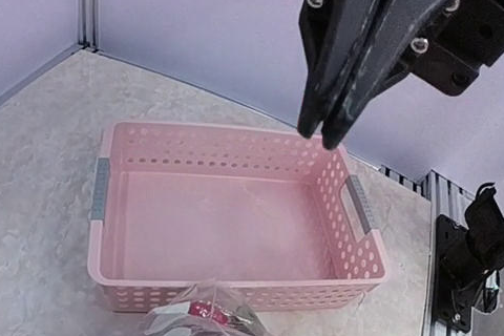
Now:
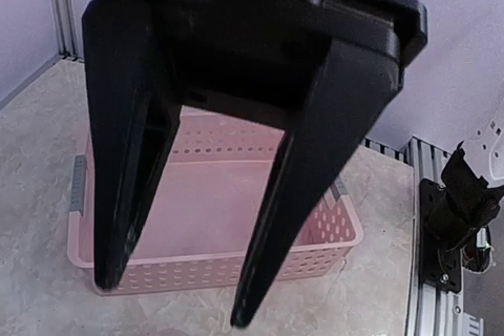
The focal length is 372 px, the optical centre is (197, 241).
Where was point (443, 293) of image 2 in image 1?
[453, 332]
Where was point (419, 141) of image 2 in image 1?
[437, 175]
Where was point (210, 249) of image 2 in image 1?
[231, 271]
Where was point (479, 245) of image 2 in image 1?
[488, 285]
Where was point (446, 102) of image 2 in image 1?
[469, 139]
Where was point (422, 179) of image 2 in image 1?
[439, 214]
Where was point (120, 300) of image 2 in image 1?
[134, 318]
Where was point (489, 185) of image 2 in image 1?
out of view
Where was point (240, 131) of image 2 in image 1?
[270, 149]
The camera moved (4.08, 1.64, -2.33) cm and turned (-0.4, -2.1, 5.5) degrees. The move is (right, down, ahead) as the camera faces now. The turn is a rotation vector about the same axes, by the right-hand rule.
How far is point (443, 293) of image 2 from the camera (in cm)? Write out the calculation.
In image 1: (453, 332)
Lens distortion: too large to triangulate
Estimated depth ≈ 41.9 cm
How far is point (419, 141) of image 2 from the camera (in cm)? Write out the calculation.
In image 1: (437, 175)
Lens distortion: too large to triangulate
Estimated depth ≈ 59.9 cm
